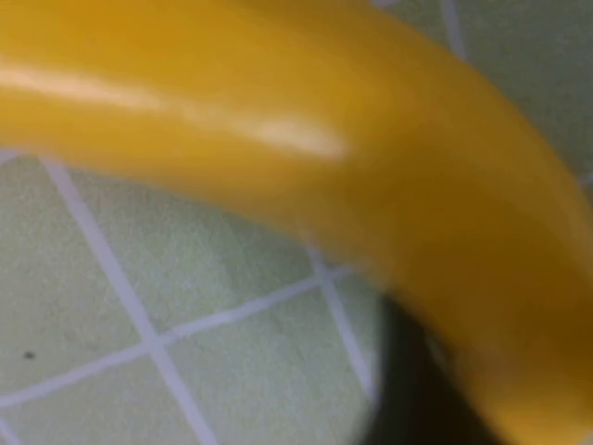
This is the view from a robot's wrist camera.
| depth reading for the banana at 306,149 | 79 mm. |
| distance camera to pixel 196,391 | 127 mm. |
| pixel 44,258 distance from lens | 113 mm. |
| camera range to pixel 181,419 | 129 mm. |
